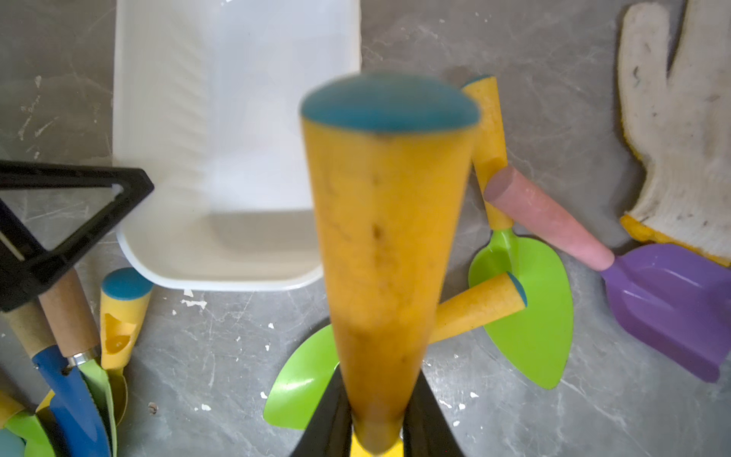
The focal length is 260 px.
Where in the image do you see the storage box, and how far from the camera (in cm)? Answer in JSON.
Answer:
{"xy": [237, 139], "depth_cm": 22.5}

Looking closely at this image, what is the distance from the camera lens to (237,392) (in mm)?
224

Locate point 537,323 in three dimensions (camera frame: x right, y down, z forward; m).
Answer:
(0.128, 0.067, 0.195)

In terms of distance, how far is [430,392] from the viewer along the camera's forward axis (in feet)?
0.26

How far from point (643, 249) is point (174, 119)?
14.37 inches

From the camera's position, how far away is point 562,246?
0.18 metres

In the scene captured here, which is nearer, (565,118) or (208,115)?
(565,118)

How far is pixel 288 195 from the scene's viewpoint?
0.22 metres

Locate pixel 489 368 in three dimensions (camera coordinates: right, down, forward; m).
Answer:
(0.097, 0.105, 0.207)

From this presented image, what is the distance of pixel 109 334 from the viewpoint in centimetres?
19.0

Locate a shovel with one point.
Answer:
(387, 237)

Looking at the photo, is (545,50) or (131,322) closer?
(131,322)

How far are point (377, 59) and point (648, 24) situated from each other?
0.21 metres

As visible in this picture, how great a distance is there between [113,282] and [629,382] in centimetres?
37.6

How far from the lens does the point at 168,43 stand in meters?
0.19

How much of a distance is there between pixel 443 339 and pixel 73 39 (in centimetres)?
42.2

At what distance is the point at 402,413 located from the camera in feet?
0.23

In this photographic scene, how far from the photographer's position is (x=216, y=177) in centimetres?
22.6
